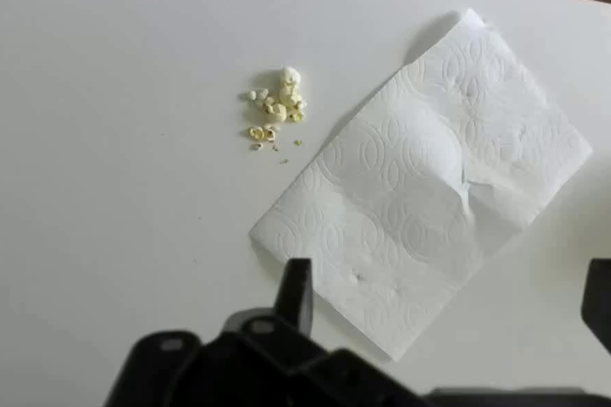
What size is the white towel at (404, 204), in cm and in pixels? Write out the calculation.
True size ≈ 27.5 cm
Edges: (318, 293), (532, 76)
Size in pixels = √((532 − 318)² + (293 − 76)²) = 305 px
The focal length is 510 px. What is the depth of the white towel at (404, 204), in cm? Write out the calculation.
Distance from the camera = focal length × true size ÷ size in pixels = 510 × 27.5 ÷ 305 = 46.0 cm
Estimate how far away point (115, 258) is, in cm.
42.9
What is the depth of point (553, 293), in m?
0.486
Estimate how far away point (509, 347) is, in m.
0.486
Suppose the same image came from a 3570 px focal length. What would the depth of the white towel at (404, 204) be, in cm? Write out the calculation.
Distance from the camera = focal length × true size ÷ size in pixels = 3570 × 27.5 ÷ 305 = 321.9 cm
